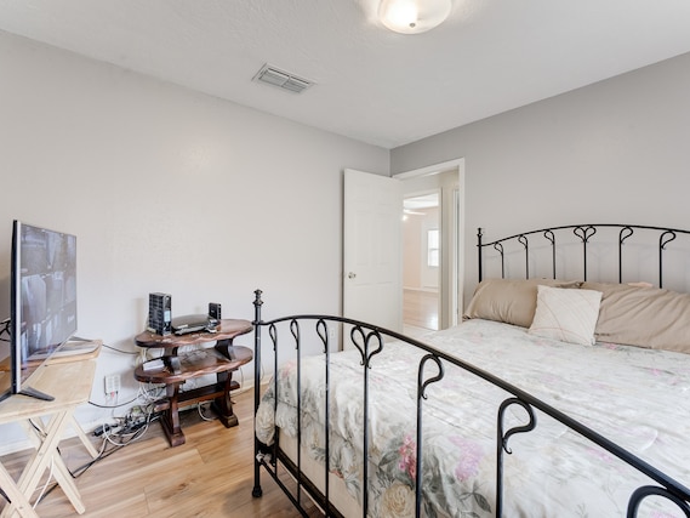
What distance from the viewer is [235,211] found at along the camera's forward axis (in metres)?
2.81

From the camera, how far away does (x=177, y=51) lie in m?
2.11

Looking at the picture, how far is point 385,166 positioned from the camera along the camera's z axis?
13.1ft

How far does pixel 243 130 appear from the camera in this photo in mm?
2850

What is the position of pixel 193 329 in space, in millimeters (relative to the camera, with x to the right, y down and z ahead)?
(-996, 462, 2201)

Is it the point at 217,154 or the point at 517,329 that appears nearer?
the point at 517,329

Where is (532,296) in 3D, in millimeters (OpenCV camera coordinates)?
(1315, 263, 2331)

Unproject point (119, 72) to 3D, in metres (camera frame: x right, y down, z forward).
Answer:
(-1.55, -1.28, 2.30)

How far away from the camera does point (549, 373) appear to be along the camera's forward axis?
1473 millimetres

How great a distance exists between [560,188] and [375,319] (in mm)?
2136

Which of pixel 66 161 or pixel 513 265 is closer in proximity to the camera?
pixel 66 161

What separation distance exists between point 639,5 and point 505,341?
6.13ft

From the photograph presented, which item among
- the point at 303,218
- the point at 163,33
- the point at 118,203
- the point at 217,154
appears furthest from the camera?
the point at 303,218

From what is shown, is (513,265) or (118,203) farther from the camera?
(513,265)

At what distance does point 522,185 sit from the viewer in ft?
9.31

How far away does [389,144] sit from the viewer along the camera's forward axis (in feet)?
12.7

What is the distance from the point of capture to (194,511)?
154cm

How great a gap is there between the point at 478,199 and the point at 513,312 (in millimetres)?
1214

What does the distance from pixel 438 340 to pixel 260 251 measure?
1.70 meters

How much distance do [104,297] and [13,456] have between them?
97 centimetres

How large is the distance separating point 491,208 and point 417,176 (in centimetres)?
100

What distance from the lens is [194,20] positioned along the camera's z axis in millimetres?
1824

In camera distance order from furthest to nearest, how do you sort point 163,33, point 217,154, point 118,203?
point 217,154, point 118,203, point 163,33
